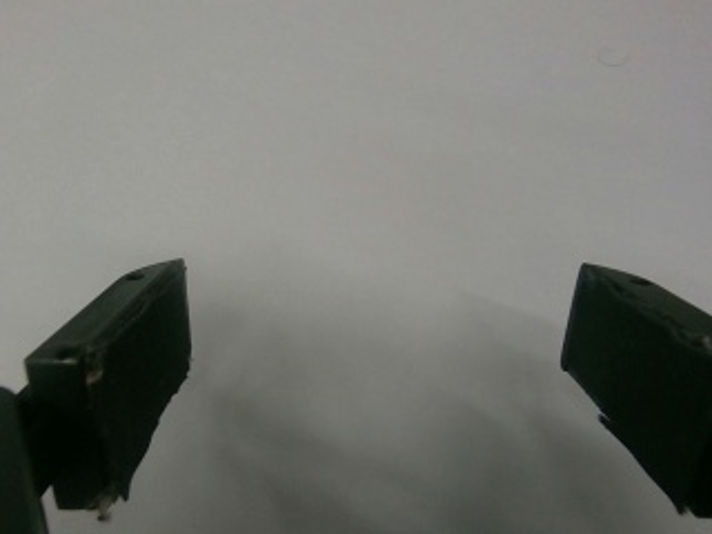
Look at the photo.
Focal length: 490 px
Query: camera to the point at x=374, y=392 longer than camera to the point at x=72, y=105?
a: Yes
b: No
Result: b: No
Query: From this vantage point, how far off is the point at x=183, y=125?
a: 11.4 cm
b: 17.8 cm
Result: b: 17.8 cm
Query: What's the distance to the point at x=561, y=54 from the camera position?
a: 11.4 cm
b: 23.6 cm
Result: b: 23.6 cm
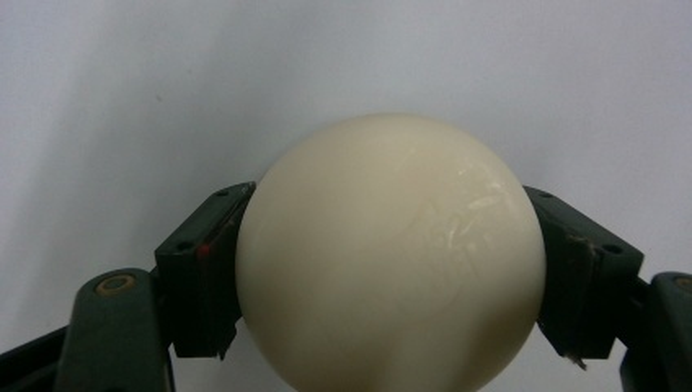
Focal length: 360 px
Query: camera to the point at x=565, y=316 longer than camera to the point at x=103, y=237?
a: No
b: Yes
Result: a: No
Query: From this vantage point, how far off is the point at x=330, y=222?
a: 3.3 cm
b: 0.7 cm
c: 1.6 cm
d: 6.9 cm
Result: d: 6.9 cm
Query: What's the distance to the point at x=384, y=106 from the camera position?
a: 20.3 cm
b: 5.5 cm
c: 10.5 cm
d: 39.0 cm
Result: c: 10.5 cm
